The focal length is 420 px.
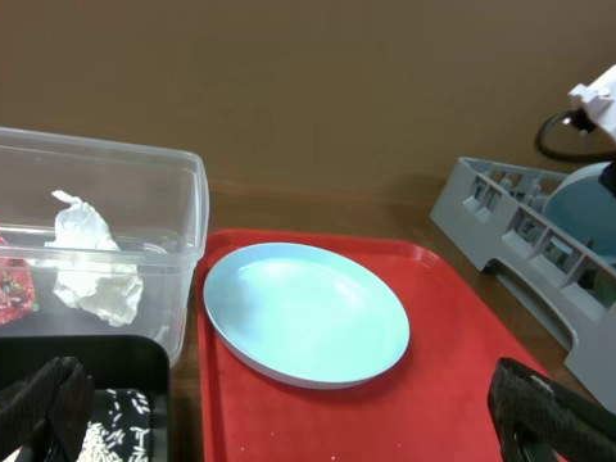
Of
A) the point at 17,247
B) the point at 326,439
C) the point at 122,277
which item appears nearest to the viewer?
the point at 17,247

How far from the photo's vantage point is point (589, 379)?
1.306 feet

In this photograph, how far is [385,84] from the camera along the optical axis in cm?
60.6

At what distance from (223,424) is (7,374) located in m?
0.140

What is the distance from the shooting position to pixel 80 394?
0.089 meters

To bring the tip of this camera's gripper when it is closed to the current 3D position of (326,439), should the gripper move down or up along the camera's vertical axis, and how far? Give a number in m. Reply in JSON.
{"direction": "down", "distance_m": 0.106}

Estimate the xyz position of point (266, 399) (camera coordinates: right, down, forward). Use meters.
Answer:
(-0.030, 0.121, 0.296)

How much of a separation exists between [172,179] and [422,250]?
0.312 m

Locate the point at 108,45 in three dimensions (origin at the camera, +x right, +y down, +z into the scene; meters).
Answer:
(-0.245, -0.227, 0.497)

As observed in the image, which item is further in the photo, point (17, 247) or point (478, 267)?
point (478, 267)

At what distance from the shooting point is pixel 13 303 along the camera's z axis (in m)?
0.249

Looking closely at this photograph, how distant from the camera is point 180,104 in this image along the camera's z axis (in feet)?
1.810

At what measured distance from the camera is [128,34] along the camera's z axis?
0.497m

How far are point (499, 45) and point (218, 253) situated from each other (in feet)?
1.674

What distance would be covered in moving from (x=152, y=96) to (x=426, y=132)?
1.346ft

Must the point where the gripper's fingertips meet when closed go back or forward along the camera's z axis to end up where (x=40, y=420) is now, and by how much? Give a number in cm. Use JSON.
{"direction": "back", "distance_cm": 2.0}

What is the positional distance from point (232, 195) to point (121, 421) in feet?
1.179

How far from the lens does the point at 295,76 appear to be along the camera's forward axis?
56.9cm

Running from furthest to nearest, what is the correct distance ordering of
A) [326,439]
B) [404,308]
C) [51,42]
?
[51,42], [404,308], [326,439]

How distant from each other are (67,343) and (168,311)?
0.211 feet

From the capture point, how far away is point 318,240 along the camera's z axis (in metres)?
0.497

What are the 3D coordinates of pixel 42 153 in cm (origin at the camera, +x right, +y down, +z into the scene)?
(-23.9, -7.0, 36.3)

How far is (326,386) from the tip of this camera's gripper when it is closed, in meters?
0.228

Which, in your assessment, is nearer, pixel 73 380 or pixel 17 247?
pixel 73 380

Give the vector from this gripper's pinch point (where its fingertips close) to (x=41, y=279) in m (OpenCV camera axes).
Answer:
(-0.156, -0.005, 0.148)

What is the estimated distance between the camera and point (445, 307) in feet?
1.483

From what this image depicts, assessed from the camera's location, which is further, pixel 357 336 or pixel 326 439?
pixel 357 336
